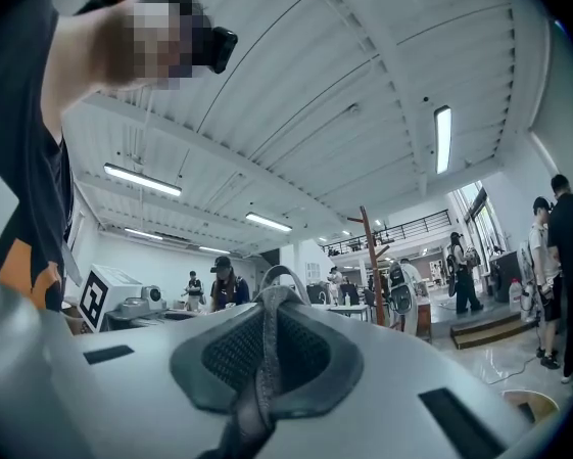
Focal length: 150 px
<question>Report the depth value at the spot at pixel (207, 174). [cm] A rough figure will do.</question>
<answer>Somewhere near 222 cm.</answer>
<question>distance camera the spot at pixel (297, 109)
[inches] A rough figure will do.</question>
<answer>Roughly 54 in.</answer>
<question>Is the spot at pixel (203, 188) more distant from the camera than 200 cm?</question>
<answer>Yes.</answer>
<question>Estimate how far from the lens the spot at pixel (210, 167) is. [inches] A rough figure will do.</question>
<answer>It's 82 in away.</answer>
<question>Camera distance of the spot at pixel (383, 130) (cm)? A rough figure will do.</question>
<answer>The camera is 158 cm from the spot at pixel (383, 130).</answer>
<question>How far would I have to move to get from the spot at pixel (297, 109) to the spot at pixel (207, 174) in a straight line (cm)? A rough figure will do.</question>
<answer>roughly 167 cm</answer>
